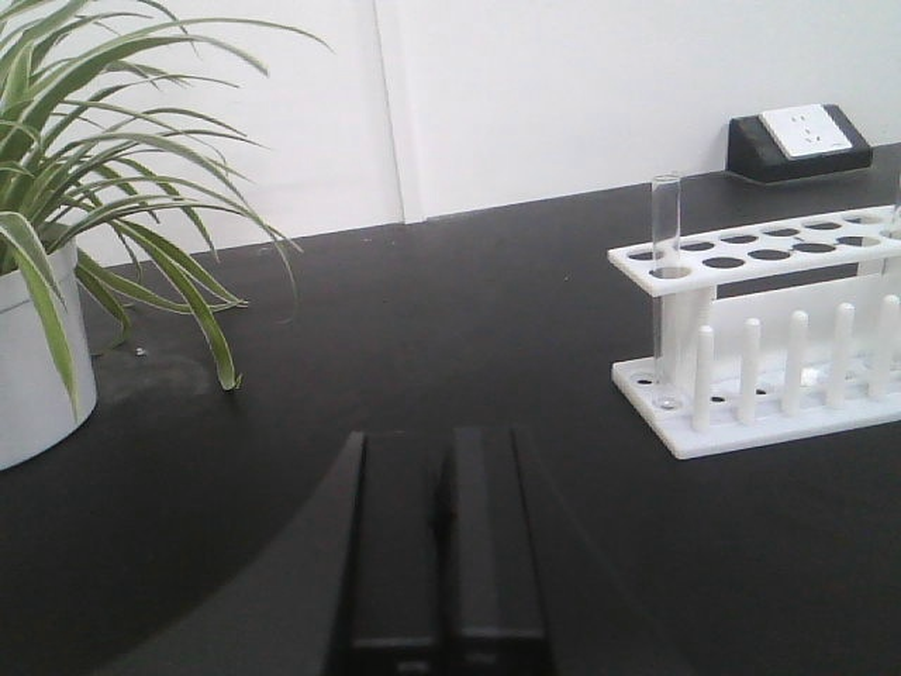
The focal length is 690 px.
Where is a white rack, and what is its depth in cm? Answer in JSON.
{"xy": [793, 362], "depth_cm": 40.8}
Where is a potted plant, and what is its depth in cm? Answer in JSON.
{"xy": [79, 154], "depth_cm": 47.3}
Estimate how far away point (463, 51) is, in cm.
83.7
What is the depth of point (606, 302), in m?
0.605
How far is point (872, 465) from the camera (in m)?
0.373
